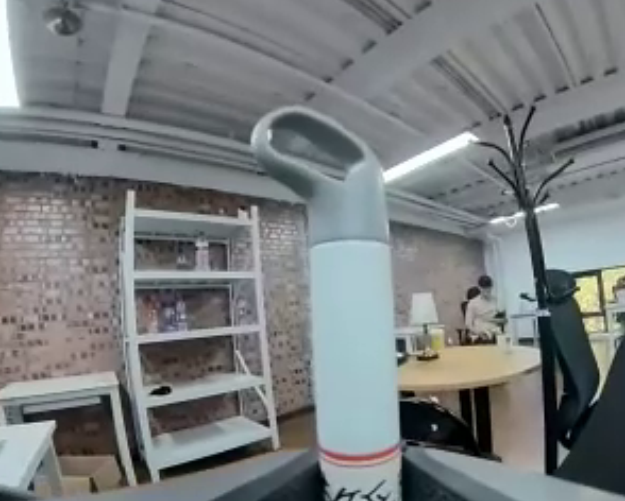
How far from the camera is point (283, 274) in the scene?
3.476m

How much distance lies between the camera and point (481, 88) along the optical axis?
2.697 metres

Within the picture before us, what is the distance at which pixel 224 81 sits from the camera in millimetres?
2598

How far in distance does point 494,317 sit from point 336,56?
311.6 cm

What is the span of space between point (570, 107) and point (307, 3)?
2621 mm

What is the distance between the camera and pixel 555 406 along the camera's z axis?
84.5 cm

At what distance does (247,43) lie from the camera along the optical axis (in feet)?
7.289

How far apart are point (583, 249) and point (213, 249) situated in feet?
17.765

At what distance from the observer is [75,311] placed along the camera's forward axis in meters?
2.301

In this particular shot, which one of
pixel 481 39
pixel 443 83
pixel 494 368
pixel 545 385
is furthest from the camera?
pixel 443 83

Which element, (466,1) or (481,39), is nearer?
(466,1)

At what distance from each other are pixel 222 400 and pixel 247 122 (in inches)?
105.08

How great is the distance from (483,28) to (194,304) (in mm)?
3028

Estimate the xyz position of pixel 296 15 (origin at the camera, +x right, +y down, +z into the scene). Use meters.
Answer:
(-0.157, -1.594, 1.995)

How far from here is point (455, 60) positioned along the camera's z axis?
2387 mm

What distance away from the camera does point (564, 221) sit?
440.0 cm

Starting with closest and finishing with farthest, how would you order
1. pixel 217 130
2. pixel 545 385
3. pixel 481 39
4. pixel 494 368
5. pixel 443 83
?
pixel 545 385 < pixel 494 368 < pixel 481 39 < pixel 443 83 < pixel 217 130

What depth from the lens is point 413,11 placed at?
76.04 inches

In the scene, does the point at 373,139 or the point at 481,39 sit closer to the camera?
the point at 481,39

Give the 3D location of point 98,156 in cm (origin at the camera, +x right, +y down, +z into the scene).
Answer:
(-185.4, -83.8, 260.5)

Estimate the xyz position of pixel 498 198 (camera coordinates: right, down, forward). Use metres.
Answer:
(3.007, -0.931, 4.720)

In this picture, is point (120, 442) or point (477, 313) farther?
point (477, 313)

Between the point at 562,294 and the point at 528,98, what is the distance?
2602mm
